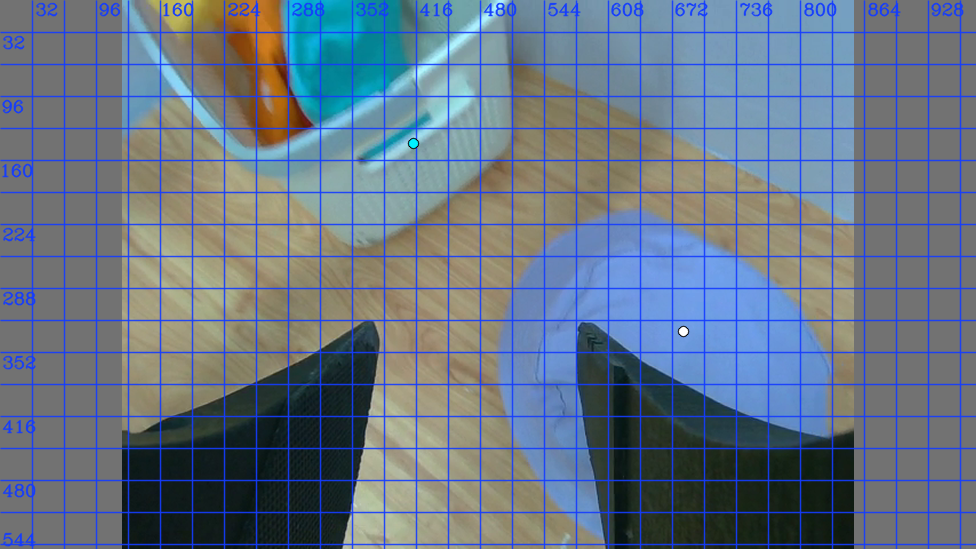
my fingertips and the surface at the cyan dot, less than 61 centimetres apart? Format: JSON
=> {"value": true}
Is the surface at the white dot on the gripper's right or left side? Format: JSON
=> {"value": "right"}
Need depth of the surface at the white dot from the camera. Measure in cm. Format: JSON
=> {"value_cm": 23.1}
